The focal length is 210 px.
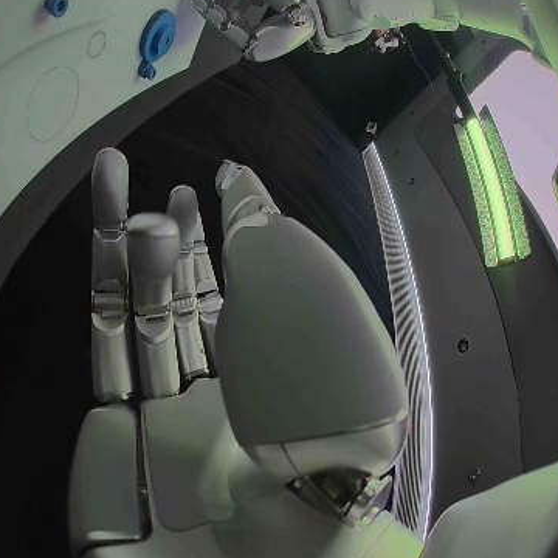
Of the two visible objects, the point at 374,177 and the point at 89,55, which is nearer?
the point at 89,55

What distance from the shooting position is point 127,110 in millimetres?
227

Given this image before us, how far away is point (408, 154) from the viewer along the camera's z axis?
2218 mm

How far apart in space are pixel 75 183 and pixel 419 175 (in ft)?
9.081

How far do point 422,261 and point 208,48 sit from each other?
6.848ft

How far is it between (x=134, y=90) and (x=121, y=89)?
0.031 metres

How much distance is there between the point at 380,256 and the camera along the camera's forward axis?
2107mm

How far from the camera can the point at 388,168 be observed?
2.484 meters

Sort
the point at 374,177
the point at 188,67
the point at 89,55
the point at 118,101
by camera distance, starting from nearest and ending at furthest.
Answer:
the point at 89,55 < the point at 118,101 < the point at 188,67 < the point at 374,177

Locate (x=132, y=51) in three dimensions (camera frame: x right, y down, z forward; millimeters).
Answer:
(-168, -216, 144)

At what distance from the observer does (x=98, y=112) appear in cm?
15.4

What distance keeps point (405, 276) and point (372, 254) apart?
1.231 feet

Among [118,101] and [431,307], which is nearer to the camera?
[118,101]

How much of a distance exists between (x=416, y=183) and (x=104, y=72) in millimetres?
2676

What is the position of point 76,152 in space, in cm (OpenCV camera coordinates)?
(-25.3, -12.4, 16.0)

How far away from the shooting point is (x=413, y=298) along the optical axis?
5.669ft

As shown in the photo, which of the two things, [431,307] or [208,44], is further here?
[431,307]

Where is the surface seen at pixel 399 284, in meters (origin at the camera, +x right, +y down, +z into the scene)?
(1.189, 0.064, 1.905)

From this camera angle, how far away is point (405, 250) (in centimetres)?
195.1

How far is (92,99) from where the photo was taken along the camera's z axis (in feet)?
0.434

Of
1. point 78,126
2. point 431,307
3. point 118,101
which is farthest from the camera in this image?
point 431,307

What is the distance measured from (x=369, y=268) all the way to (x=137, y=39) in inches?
75.87

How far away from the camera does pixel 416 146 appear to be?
213.0 centimetres
